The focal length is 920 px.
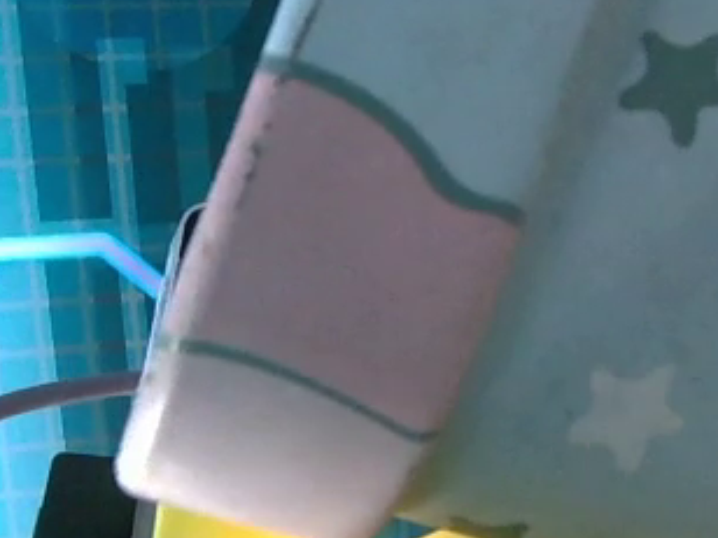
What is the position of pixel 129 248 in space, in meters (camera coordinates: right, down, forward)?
(-0.173, -0.017, 0.733)

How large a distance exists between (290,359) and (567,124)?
0.023 meters

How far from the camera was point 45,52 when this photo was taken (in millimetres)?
703

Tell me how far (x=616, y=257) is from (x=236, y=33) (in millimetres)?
688

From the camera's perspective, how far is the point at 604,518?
6.3 centimetres

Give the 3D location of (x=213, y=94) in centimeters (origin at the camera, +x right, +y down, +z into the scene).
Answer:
(-10.9, -13.4, 71.8)

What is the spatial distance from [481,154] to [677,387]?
2.1 centimetres

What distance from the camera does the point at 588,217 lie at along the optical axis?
2.21 inches

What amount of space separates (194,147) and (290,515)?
0.680 metres

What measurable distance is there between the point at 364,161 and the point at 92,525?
0.146m

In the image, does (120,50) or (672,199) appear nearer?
(672,199)

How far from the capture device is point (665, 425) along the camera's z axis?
60 millimetres

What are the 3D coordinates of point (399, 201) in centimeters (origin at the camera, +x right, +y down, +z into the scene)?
(0.3, -0.4, 5.6)

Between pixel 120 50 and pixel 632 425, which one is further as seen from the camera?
pixel 120 50

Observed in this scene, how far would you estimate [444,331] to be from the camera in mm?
58

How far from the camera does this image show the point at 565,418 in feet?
0.198

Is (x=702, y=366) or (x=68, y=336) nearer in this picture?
(x=702, y=366)

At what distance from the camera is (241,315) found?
5.8 centimetres

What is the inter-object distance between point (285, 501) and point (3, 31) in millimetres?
709

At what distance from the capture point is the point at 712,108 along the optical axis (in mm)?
55

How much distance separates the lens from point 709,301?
5.8 cm
